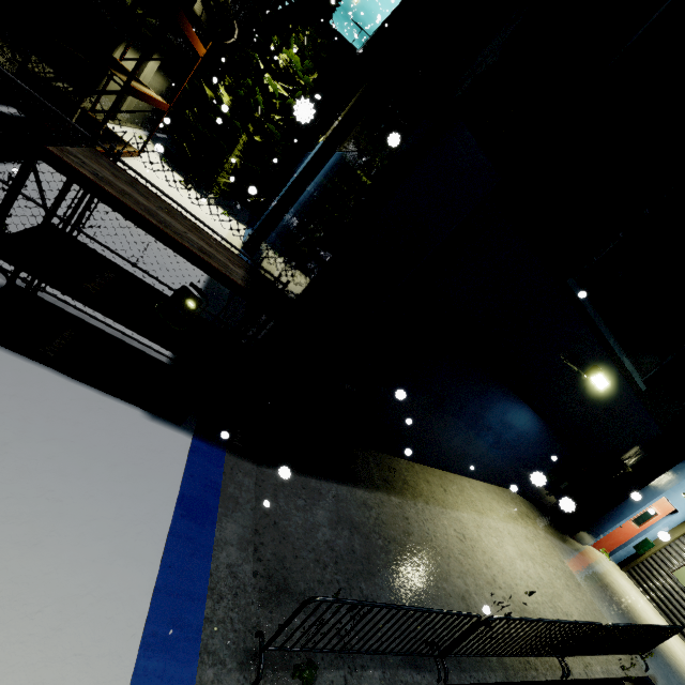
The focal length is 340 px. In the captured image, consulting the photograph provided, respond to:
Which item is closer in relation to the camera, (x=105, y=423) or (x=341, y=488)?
(x=105, y=423)

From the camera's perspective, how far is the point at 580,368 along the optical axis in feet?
22.6

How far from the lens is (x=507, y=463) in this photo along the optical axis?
7922 mm

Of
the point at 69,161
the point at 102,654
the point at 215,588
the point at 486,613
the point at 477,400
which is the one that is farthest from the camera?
the point at 477,400

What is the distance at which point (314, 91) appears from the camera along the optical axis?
23188 millimetres

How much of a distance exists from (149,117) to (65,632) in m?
22.2

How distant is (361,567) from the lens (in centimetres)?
445

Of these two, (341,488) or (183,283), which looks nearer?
(341,488)

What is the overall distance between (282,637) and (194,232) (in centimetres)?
440

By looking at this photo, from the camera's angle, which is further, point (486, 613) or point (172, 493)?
point (486, 613)

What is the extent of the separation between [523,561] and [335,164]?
37.2ft

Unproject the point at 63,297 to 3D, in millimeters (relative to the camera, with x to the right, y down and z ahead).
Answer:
(-3924, -640, 4820)

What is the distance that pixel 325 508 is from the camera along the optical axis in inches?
196

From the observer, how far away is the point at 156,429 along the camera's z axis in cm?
424

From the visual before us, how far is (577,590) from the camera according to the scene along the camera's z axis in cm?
642

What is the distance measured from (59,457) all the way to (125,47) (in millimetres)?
14523

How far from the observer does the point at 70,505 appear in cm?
299

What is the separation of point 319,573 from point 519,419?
524cm

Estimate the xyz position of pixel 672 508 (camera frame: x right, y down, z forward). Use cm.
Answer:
(993, 500, 1030)

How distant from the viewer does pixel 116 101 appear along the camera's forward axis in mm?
8703

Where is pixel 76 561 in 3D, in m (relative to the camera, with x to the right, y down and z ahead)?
(-2.13, 1.75, 2.74)

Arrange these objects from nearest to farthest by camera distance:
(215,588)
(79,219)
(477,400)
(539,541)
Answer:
1. (215,588)
2. (79,219)
3. (477,400)
4. (539,541)

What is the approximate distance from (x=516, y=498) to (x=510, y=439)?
1.86m
